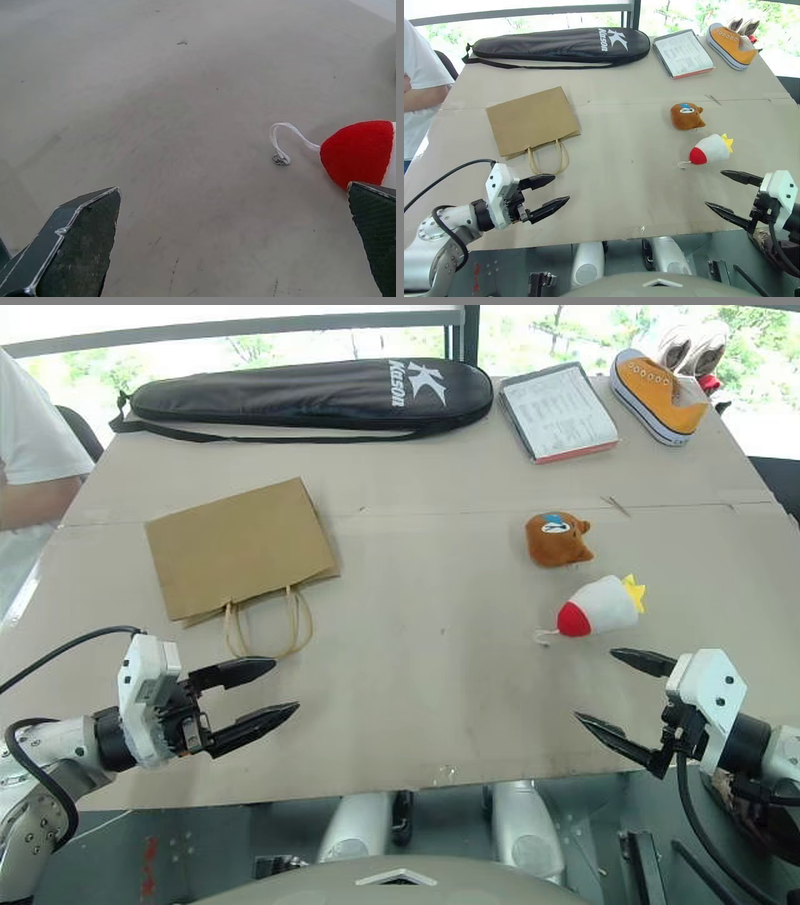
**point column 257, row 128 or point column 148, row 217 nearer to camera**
Of point column 257, row 128 and point column 148, row 217, the shallower in depth is point column 148, row 217.

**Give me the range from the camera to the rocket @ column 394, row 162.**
Looking through the camera, the rocket @ column 394, row 162 is about 14.7 cm away.

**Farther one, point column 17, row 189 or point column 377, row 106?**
Depth comparison of point column 17, row 189 and point column 377, row 106: the farther is point column 377, row 106.

